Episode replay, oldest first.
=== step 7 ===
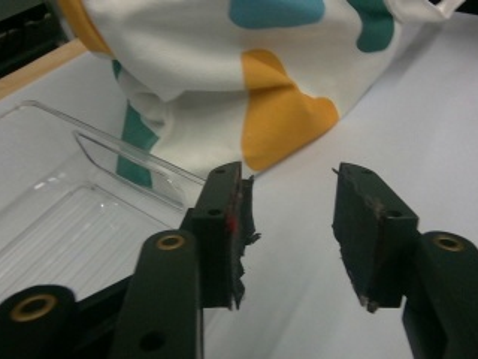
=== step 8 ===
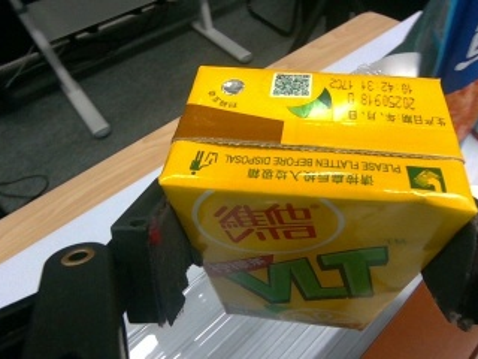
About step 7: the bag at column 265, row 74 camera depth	21.2 centimeters.
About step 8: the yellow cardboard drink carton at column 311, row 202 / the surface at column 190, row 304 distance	24.1 centimeters.
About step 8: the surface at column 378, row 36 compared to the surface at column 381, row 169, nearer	The surface at column 381, row 169.
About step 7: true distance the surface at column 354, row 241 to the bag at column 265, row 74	15.2 centimeters.
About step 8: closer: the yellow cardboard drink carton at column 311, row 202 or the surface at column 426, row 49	The yellow cardboard drink carton at column 311, row 202.
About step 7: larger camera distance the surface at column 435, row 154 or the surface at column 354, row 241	The surface at column 435, row 154.
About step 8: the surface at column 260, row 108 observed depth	8.2 centimeters.
